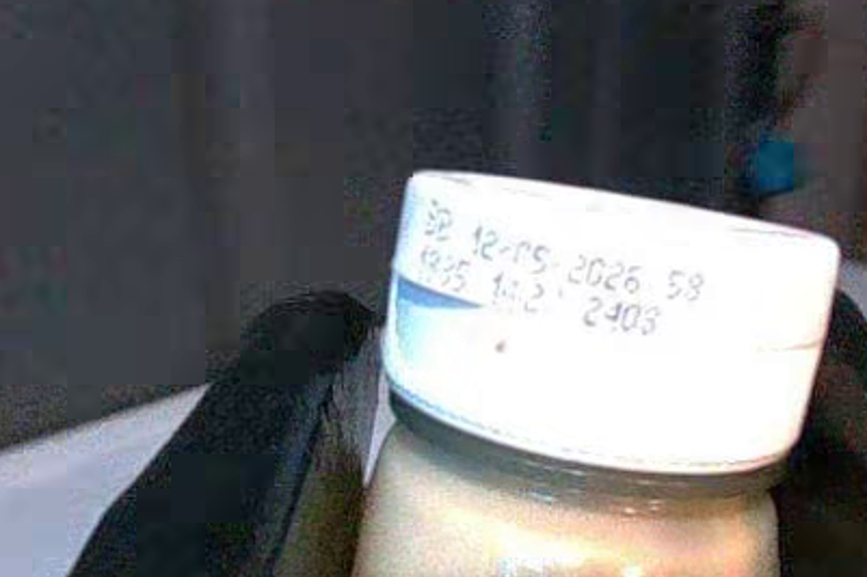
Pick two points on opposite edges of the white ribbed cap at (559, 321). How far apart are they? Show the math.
Physical size ~ 3.5 cm
Edge pixels: (392, 293), (816, 366)
Size in the image = sqrt((816 - 392)**2 + (366 - 293)**2) = 430 px
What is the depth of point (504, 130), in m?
0.585
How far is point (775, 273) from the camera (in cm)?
6.5
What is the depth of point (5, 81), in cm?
33.8
